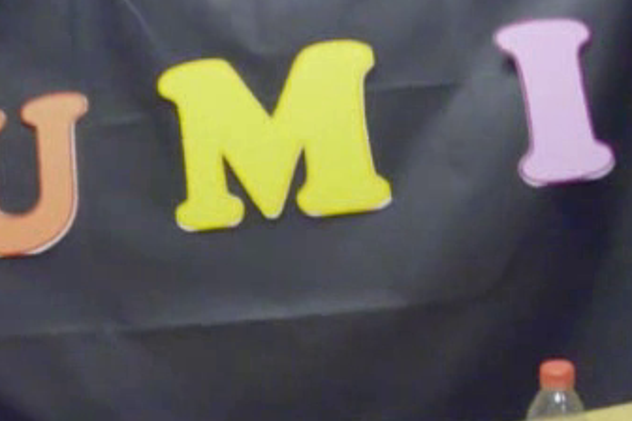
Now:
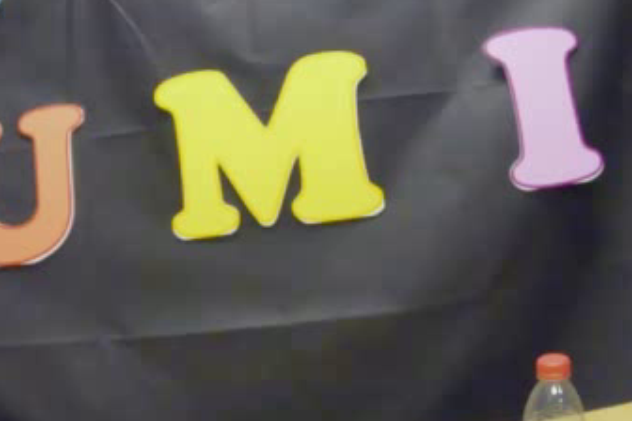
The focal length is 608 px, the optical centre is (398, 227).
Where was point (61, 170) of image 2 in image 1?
[64, 159]
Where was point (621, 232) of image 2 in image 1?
[631, 230]
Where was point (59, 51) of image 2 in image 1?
[62, 40]
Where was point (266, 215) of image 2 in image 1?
[270, 207]
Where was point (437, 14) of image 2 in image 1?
[447, 4]
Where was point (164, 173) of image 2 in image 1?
[168, 164]
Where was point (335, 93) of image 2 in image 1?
[342, 83]
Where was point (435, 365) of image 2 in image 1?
[439, 361]
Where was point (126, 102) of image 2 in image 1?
[130, 91]
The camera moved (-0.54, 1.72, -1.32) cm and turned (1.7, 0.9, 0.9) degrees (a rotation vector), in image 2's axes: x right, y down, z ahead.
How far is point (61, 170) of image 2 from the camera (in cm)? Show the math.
In image 1: (64, 159)
Lens distortion: too large to triangulate
Estimated depth: about 88.5 cm
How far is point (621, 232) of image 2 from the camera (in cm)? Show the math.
In image 1: (631, 230)
Lens distortion: too large to triangulate
Estimated depth: about 103.5 cm
